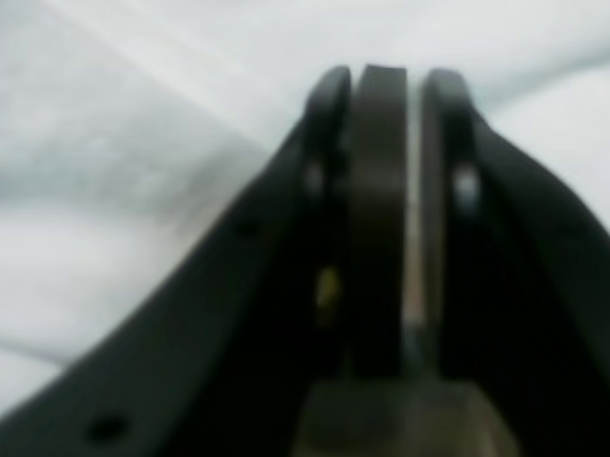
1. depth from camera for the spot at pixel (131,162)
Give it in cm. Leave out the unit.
13.4
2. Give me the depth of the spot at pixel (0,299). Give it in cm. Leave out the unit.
13.6
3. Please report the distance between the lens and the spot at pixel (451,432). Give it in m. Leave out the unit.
0.131
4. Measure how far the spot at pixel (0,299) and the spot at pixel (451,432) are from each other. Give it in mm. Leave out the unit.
84
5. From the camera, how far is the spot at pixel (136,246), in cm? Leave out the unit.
13.6
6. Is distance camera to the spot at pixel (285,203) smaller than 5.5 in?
Yes
